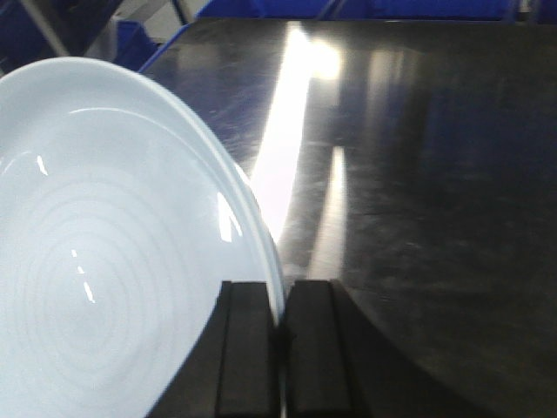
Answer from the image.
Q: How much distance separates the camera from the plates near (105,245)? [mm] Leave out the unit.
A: 175
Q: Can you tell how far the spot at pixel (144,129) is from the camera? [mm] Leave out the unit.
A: 164
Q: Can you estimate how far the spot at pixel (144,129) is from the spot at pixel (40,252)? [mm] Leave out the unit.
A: 77
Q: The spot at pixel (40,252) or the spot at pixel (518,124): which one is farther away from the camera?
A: spot at pixel (518,124)
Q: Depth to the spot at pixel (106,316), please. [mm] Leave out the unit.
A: 176
